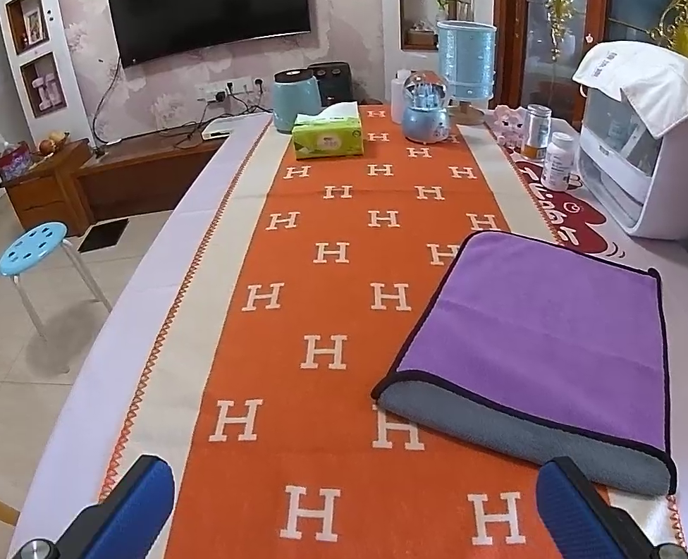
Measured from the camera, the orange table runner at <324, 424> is 37.3 centimetres away.
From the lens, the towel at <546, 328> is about 44.0 centimetres away.
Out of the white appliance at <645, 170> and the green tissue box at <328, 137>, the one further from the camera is the green tissue box.
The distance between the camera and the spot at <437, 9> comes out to 193.3 centimetres.
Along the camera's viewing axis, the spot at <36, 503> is 30.4 centimetres out.
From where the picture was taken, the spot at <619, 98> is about 51.1 centimetres away.
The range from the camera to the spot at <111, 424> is 38.0 centimetres.
